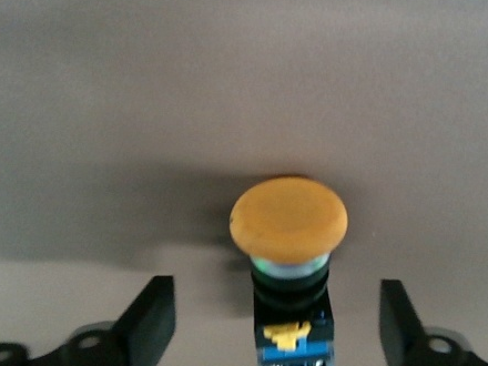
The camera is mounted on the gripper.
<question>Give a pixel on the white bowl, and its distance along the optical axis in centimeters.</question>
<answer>This image doesn't seem to have a white bowl in it.</answer>
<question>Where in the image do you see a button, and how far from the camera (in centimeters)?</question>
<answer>x=288, y=265, 14 cm</answer>
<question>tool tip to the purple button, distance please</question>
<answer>I can't see the purple button here.</answer>
